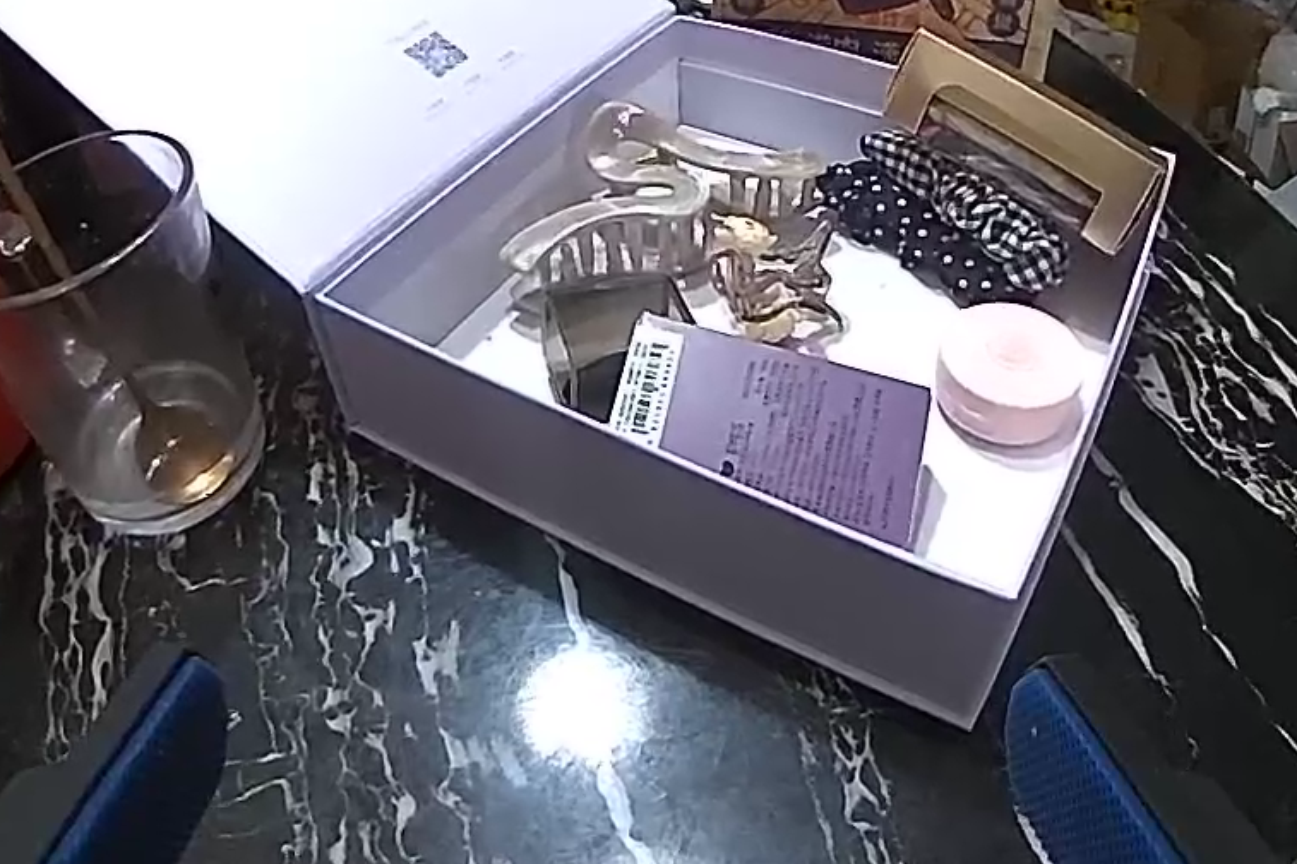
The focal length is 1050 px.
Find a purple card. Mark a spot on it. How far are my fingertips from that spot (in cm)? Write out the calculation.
Where the fingertips would meet: at (606, 639), depth: about 13.1 cm
Purple card: at (819, 432), depth: about 29.4 cm
Ahead = object depth - fingertip depth = 29.4 - 13.1 = 16.3 cm
Right of the fingertips: about 6.0 cm
Down from the fingertips: about -1.6 cm
Straight-line distance = sqrt(ahead^2 + right^2 + down^2) = sqrt(16.3^2 + 6.0^2 + (-1.6)^2) = 17.4 cm
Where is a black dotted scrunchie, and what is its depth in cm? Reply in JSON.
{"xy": [953, 203], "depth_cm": 36.2}
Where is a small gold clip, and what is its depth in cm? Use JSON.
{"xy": [777, 278], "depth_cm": 35.8}
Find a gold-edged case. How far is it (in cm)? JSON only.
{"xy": [1025, 141], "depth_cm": 33.7}
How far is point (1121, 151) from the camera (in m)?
0.32
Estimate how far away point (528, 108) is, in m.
0.38
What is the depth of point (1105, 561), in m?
0.29
